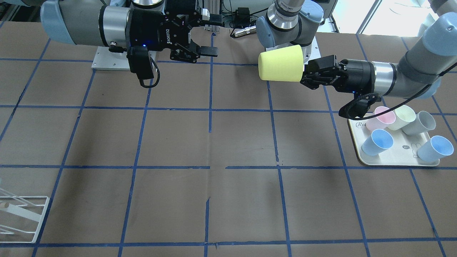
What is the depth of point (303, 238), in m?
0.748
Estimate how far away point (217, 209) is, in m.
0.782
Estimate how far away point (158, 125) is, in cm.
92.8
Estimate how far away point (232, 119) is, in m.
0.948
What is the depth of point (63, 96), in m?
0.966
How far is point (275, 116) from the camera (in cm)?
97.3
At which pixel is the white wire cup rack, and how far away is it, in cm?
(39, 217), 73.3 cm
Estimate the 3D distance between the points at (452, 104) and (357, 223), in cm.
71.8
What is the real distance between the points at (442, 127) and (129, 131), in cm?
120.1
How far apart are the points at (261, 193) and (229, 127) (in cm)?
26.7
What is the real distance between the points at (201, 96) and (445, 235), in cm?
93.6
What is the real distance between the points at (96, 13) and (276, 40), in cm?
64.4
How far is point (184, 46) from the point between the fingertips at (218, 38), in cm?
7.4
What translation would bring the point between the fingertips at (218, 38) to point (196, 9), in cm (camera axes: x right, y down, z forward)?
-3.6, -2.3, -7.3
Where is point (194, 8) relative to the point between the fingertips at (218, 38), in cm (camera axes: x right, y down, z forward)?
-4.0, -2.4, -7.6
